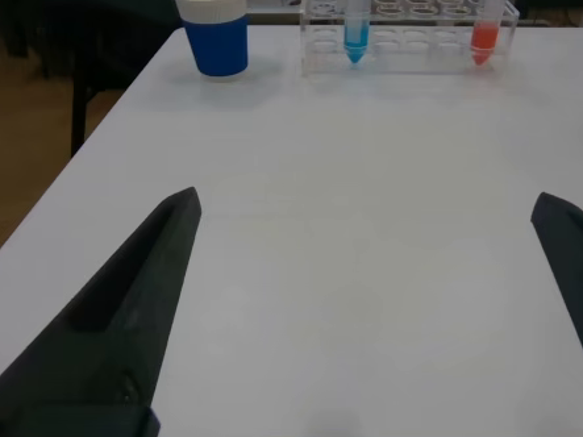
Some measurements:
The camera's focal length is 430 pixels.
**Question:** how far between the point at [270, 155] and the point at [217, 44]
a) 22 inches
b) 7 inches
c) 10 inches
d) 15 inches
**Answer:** b

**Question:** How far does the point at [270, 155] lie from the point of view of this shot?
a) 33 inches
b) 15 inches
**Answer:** b

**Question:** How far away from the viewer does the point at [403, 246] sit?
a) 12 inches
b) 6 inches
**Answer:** a

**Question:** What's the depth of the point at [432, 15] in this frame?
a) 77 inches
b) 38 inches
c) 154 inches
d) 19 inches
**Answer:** d

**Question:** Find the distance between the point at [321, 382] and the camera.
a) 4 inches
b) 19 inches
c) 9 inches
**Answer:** c

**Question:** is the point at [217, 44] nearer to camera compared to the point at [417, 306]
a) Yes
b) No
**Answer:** b

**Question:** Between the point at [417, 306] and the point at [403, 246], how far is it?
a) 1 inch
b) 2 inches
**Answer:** b

